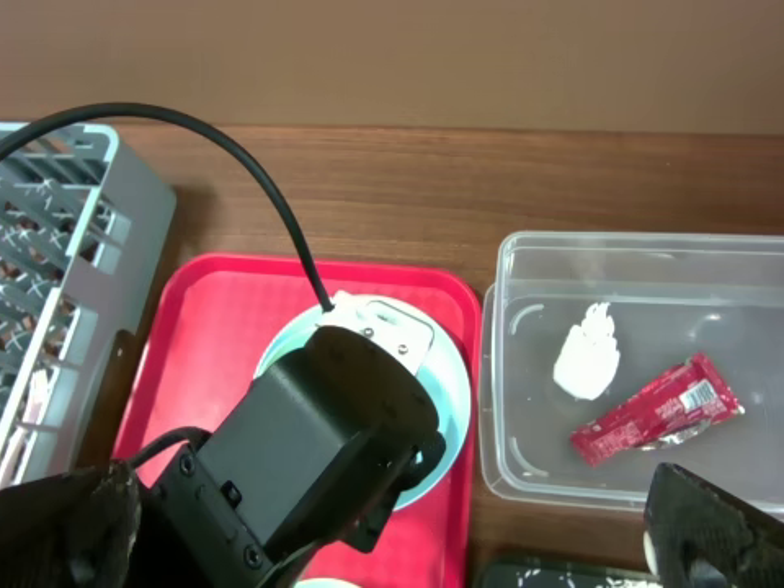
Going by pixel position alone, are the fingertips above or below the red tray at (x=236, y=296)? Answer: below
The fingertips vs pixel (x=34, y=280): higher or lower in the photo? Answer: lower
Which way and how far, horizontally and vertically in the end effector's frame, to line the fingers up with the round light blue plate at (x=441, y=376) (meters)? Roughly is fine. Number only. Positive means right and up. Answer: [+0.04, -0.18]
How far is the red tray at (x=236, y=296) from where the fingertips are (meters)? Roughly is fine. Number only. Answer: 0.44
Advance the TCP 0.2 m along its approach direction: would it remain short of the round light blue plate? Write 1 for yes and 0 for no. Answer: 1
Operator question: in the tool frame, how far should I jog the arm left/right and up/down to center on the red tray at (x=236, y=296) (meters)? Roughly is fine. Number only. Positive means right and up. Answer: [-0.15, -0.14]
